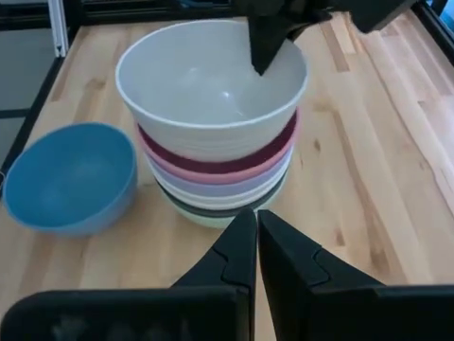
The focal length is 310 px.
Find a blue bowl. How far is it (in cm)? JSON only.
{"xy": [70, 184], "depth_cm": 40.6}
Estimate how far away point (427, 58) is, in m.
0.558
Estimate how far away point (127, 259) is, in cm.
36.0
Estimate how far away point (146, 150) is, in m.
0.266
